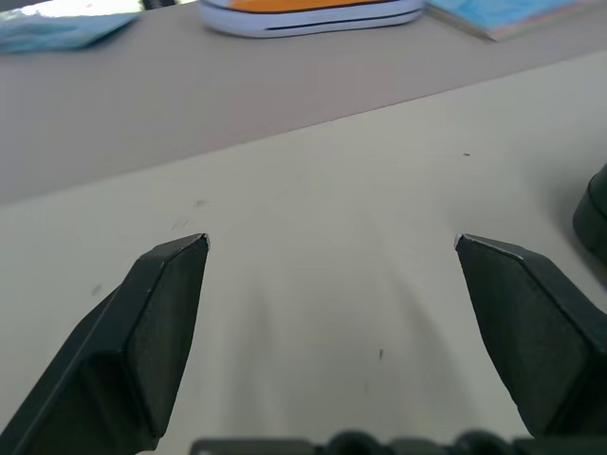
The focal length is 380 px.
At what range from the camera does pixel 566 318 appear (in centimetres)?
6.3

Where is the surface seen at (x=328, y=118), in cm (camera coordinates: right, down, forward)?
(2.1, -9.0, 30.3)

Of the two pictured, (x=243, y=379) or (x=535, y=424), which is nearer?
(x=535, y=424)

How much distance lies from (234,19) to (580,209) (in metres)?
0.40

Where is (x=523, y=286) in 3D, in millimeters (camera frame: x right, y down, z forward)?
(44, 11, 74)

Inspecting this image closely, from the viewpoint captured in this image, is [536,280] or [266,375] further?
[266,375]

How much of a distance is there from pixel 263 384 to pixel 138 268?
0.351 ft

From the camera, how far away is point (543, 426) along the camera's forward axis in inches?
2.69

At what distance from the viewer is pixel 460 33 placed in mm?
393

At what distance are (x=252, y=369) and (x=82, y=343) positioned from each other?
0.12 metres

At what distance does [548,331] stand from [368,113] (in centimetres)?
26.0

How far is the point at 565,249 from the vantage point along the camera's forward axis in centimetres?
18.9

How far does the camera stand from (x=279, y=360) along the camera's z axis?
0.17m

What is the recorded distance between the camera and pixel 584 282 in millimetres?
178

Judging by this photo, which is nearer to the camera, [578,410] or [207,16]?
[578,410]

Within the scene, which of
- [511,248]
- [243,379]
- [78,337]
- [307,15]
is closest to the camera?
[78,337]

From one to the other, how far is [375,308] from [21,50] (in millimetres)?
547

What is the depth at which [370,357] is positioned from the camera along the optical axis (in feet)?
0.54

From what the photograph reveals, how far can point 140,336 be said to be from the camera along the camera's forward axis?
6.2cm

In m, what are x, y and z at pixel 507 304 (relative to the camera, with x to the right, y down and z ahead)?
(0.043, 0.016, 0.079)

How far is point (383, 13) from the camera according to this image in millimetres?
400

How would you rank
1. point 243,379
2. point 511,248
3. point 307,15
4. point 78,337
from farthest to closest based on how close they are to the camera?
1. point 307,15
2. point 243,379
3. point 511,248
4. point 78,337

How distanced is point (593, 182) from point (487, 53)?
0.761ft
